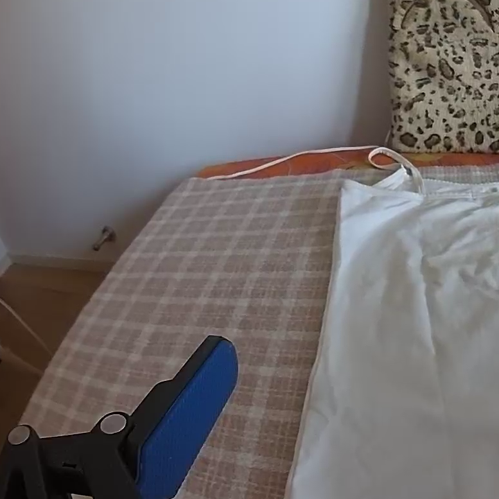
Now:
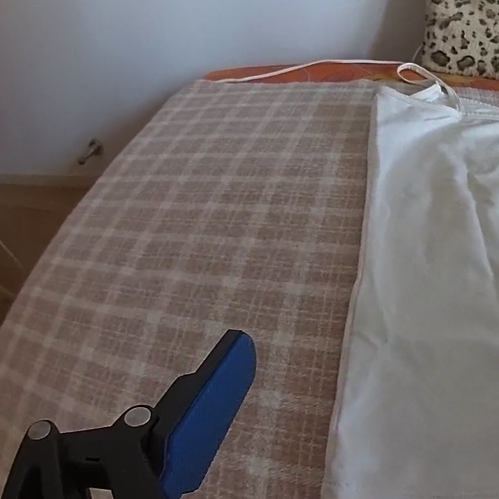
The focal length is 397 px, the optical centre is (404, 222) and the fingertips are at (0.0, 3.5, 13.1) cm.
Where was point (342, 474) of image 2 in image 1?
out of view
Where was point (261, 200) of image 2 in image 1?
[243, 294]
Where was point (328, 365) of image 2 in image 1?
[290, 432]
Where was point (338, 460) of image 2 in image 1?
out of view
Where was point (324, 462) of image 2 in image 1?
out of view
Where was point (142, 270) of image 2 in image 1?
[146, 356]
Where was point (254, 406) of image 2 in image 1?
[232, 465]
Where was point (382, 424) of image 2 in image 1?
[330, 479]
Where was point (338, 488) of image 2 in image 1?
out of view
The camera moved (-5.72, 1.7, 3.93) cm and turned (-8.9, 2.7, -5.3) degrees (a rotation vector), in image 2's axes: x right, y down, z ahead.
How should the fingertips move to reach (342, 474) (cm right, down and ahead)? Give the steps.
Same point in image 1: out of view, so can't triangulate
Depth ≈ 15.6 cm
Right of the camera ≈ -2.9 cm
Down from the camera ≈ 11.8 cm
From the fingertips = (right, down, depth) - fingertips = (-2.9, 11.8, 15.6) - (0.0, 3.5, 13.1) = (-2.9, 8.3, 2.5) cm
Between the fingers? no
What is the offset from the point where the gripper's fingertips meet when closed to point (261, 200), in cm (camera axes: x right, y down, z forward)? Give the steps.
Same point in image 1: (243, 294)
Lens distortion: too large to triangulate
Depth ≈ 31.6 cm
Right of the camera ≈ -12.0 cm
Down from the camera ≈ -1.9 cm
From the fingertips = (right, down, depth) - fingertips = (-12.0, -1.9, 31.6) - (0.0, 3.5, 13.1) = (-12.0, -5.4, 18.5) cm
Between the fingers? no
